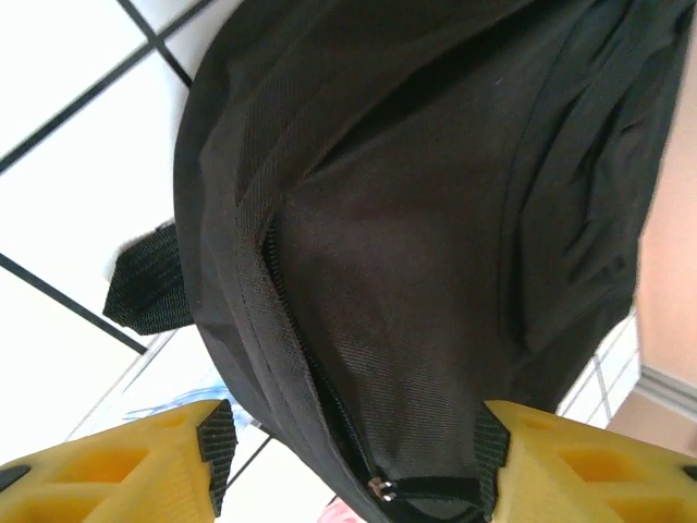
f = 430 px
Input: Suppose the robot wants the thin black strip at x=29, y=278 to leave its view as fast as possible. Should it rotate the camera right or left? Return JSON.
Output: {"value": "right"}
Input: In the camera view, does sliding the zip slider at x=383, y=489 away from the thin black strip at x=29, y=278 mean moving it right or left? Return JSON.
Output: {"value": "right"}
